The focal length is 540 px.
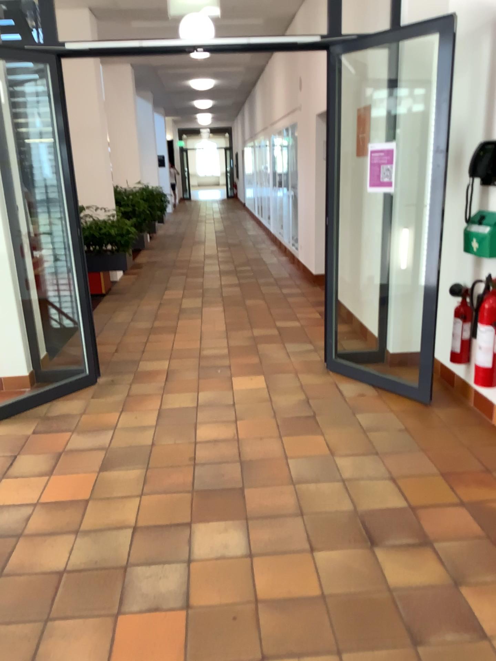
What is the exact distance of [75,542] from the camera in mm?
2393

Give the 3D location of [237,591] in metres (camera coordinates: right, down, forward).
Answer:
(-0.04, 1.03, 2.09)

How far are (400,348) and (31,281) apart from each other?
2.88m

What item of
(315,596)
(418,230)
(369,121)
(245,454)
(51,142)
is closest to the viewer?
(315,596)

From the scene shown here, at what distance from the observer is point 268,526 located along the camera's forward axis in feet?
8.09

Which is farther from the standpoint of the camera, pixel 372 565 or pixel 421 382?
pixel 421 382

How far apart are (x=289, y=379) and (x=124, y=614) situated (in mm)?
2391

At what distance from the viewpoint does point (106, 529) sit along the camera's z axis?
2.47 meters

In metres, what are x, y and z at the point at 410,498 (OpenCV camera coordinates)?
(0.79, 0.85, 2.63)

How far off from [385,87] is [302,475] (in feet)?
9.46

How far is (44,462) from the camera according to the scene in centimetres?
307

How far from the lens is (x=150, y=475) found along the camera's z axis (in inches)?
114

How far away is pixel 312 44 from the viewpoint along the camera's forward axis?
3629 millimetres

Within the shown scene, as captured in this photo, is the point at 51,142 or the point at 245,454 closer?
the point at 245,454

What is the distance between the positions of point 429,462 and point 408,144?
2257 millimetres

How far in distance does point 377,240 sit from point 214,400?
6.12 ft

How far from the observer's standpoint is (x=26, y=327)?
4.04 m

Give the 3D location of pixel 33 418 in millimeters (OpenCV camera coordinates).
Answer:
(-1428, 636, 3633)

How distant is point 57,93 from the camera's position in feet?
11.6

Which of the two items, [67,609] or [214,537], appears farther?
[214,537]

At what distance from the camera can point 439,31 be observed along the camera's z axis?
9.97ft

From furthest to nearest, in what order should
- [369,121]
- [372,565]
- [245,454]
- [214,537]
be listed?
[369,121], [245,454], [214,537], [372,565]

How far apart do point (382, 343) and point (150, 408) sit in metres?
1.92
